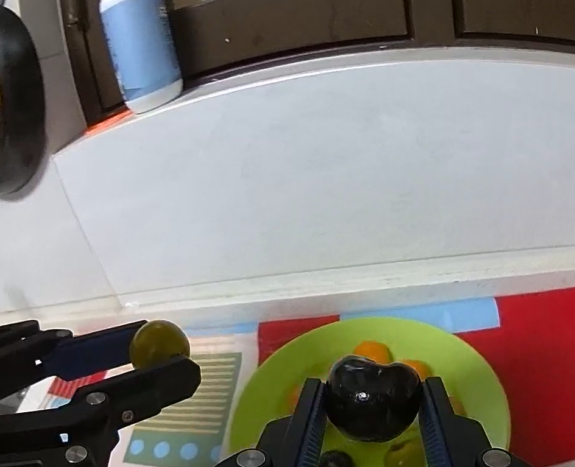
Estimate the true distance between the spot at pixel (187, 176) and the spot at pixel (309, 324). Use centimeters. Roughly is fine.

18 cm

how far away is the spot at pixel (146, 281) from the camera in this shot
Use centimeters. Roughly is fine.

40 cm

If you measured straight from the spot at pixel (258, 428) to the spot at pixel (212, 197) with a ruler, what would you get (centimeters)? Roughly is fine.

20 cm

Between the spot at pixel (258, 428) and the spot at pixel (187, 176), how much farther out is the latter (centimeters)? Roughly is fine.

6 cm

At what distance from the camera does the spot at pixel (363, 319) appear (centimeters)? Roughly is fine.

34 cm

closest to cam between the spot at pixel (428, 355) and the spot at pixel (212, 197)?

the spot at pixel (428, 355)

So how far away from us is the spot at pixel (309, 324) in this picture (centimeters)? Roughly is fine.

36 cm

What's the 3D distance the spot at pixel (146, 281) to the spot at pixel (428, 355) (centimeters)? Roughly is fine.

31 cm

